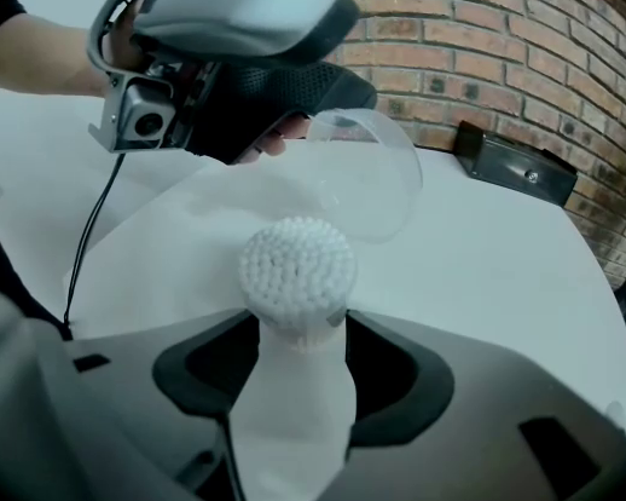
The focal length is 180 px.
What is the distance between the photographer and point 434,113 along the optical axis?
11.49 inches

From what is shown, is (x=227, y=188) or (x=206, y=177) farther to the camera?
(x=206, y=177)

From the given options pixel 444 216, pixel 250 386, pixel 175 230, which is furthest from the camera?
pixel 175 230

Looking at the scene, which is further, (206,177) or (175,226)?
(206,177)

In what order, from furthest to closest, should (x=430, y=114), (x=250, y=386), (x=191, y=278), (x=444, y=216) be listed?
(x=430, y=114), (x=444, y=216), (x=191, y=278), (x=250, y=386)

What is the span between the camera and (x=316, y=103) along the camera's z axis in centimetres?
6.9

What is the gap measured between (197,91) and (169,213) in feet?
0.879

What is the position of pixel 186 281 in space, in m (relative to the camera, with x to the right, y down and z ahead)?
(-0.135, 0.037, 0.175)

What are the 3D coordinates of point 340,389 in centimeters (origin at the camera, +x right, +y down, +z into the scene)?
(1.8, 9.3, 10.9)

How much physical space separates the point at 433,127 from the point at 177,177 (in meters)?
0.644

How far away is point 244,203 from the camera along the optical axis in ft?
0.851

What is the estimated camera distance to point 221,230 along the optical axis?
8.79 inches

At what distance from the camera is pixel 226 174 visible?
34.0 cm

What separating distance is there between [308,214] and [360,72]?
366 mm

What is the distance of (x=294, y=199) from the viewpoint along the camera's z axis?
0.834 feet

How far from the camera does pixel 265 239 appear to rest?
0.101 m

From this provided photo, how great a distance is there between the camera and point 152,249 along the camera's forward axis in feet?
0.692

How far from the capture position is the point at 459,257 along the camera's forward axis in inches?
6.43

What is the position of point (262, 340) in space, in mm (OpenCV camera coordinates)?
(-38, 70, 134)

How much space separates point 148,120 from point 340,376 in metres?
0.205

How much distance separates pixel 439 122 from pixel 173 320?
56.4cm

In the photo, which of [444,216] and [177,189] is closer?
[444,216]

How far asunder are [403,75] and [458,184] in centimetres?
26.3
